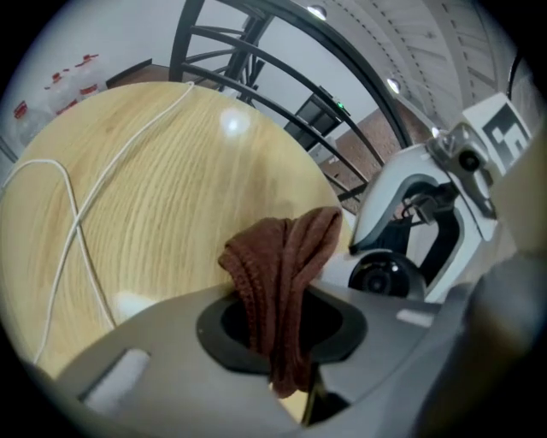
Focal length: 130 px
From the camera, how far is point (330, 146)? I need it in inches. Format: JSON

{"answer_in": 24.7}

